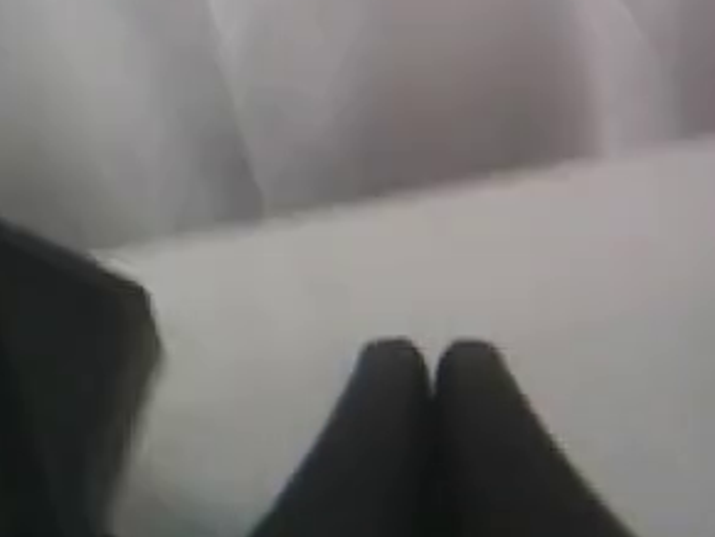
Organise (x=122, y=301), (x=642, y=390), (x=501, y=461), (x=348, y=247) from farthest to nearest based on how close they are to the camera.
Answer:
(x=348, y=247) > (x=642, y=390) > (x=122, y=301) > (x=501, y=461)

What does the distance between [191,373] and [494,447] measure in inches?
20.93

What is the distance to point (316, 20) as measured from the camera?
2.271 ft

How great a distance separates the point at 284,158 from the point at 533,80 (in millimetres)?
159

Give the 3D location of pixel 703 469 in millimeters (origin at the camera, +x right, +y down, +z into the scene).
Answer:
(142, 81, 508)

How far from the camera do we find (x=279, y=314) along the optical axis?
64.8cm

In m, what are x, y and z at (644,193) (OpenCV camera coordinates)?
(0.165, -0.043, 0.693)

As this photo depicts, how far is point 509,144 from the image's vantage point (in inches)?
29.43

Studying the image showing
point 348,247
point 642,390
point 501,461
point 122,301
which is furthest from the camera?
point 348,247

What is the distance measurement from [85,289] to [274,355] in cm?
26.6

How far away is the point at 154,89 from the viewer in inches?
27.97

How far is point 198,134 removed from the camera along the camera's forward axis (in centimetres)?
72.8

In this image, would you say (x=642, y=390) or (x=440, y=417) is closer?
(x=440, y=417)

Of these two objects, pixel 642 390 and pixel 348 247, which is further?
pixel 348 247

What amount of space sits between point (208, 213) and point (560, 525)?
0.686 meters

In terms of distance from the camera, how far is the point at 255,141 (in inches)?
28.87

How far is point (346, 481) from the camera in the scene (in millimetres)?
91

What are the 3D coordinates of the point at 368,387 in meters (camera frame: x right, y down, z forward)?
(0.001, 0.010, 0.107)

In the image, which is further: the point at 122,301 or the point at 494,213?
the point at 494,213

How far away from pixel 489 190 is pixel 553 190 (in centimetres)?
3.8

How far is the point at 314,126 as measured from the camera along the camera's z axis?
731 millimetres

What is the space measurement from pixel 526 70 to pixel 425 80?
0.061 m

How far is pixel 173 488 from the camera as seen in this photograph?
548mm
